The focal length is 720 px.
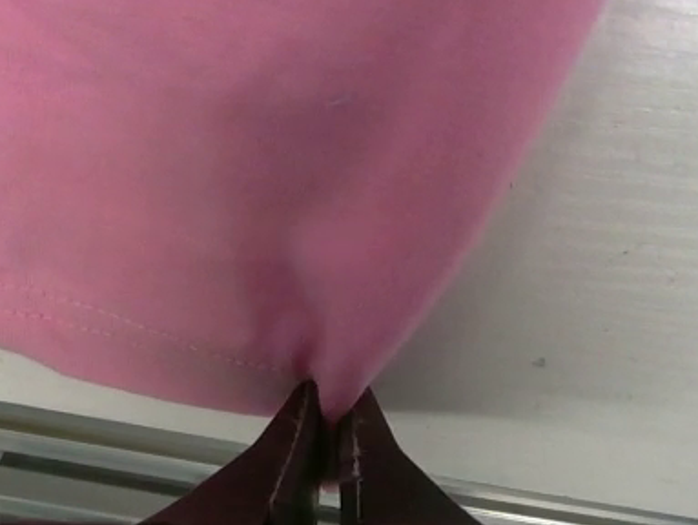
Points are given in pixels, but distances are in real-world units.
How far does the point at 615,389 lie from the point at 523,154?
0.05 meters

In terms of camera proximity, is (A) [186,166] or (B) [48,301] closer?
(A) [186,166]

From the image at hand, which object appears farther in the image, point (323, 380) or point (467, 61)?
point (323, 380)

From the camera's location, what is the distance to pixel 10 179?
0.12 meters

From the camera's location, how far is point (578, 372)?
133 millimetres

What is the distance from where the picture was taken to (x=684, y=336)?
0.404 feet

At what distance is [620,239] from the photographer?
11.4cm

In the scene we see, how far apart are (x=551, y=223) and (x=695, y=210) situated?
22 mm

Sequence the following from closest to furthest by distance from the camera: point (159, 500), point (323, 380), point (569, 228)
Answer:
point (569, 228) → point (323, 380) → point (159, 500)

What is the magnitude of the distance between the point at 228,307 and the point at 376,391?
3.5cm

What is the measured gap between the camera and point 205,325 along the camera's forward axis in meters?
0.14

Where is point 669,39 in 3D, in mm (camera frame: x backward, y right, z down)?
(-95, 42, -29)

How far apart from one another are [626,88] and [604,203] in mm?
19

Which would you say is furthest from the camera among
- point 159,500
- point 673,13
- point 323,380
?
point 159,500

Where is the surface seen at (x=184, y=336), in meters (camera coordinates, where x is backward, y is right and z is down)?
(-0.141, -0.032, 0.015)

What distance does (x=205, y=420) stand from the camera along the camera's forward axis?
0.529ft

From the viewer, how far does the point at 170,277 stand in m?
0.13

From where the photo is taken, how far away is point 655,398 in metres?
0.13

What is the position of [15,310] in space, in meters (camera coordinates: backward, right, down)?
(-0.139, -0.065, 0.010)

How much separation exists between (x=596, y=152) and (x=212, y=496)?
0.07m

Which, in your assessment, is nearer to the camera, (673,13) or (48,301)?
(673,13)

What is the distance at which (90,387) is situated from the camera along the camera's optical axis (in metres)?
0.16
